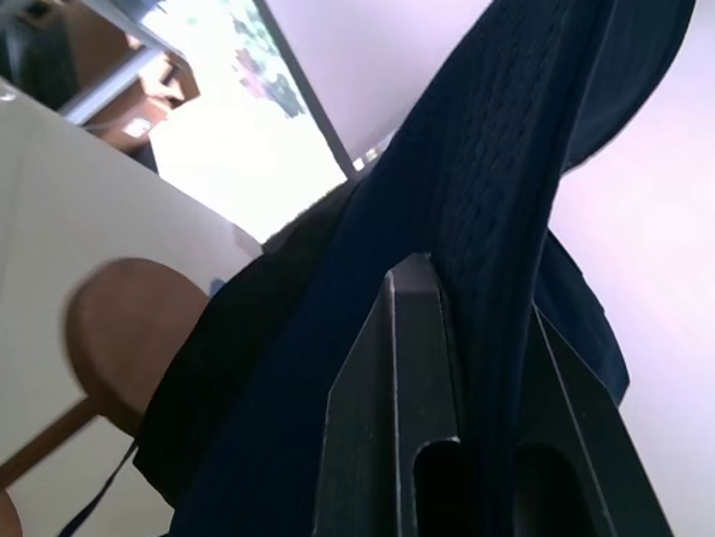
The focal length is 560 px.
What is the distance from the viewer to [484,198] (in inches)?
3.12

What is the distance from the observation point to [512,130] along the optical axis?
7.9cm

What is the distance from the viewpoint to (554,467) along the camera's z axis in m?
0.063

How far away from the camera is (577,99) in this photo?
7.1 cm

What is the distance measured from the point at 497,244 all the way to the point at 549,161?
0.012m

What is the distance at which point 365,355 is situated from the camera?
0.072m

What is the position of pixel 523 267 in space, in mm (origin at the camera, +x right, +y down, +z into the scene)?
(20, 0, 68)

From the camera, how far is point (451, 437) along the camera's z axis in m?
0.062

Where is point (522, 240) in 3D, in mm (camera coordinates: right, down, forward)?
(20, -4, 68)

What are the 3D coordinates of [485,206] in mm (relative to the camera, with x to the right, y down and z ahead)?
(18, -9, 78)

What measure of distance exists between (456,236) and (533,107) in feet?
0.072

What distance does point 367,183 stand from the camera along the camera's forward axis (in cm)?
14.0

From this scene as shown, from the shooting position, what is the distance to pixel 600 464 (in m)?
0.062

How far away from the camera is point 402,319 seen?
0.243ft
